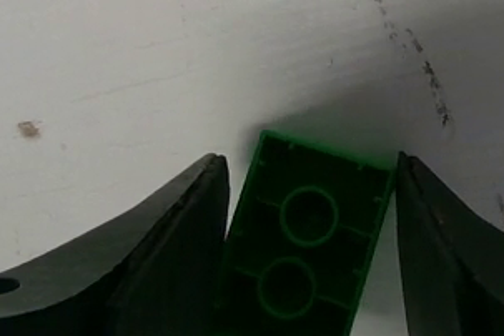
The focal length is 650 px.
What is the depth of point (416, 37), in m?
0.138
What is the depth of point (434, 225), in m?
0.103
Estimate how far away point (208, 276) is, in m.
0.131
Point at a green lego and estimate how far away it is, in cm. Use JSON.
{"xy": [311, 207], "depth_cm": 13.9}
